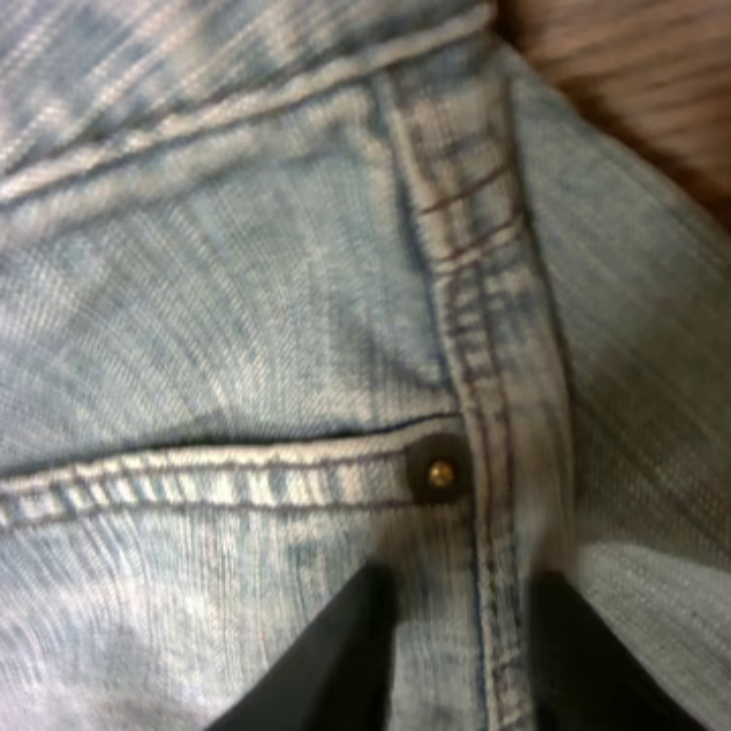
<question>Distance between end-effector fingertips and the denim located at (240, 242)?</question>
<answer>2.3 inches.</answer>
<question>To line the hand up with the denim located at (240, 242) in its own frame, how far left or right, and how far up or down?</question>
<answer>1.1 inches left, then 1.9 inches up.</answer>
